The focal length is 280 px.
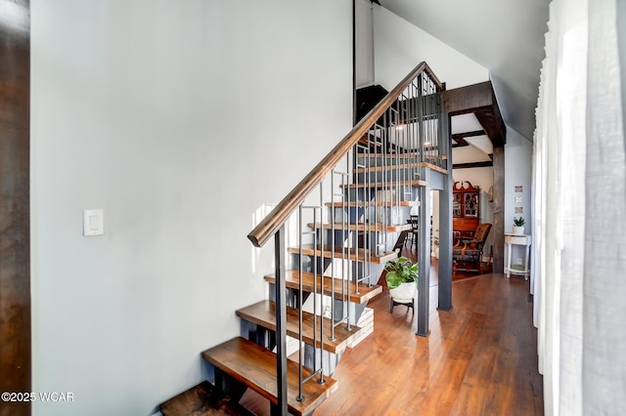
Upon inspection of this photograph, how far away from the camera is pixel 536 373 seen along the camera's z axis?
6.87ft

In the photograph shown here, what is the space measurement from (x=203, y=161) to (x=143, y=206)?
17.9 inches

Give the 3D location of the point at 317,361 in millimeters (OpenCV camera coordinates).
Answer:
(26, 925, 1656)

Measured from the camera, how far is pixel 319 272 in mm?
2195

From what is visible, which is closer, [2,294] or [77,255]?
[2,294]

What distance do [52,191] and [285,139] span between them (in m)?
1.55

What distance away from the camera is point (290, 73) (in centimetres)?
241

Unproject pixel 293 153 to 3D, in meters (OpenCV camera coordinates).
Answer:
(-0.17, -0.48, 2.45)

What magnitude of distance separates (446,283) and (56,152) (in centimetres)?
370

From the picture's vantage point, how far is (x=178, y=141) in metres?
1.64

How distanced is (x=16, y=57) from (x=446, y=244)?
3750mm

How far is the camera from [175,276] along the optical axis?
162 centimetres

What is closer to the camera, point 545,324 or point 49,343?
point 49,343

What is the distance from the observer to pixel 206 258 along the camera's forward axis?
178 centimetres

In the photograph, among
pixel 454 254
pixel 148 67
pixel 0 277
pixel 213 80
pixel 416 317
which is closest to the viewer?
pixel 0 277

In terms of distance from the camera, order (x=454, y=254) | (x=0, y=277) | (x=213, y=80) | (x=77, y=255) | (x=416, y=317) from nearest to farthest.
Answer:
(x=0, y=277) < (x=77, y=255) < (x=213, y=80) < (x=416, y=317) < (x=454, y=254)

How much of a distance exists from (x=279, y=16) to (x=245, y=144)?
3.88 ft

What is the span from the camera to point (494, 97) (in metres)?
3.31

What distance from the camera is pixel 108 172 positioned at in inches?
53.9

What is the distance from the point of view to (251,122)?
207cm

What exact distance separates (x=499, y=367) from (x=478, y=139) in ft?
16.4

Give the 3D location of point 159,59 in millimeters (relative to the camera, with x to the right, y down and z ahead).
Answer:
(-866, -844, 1562)
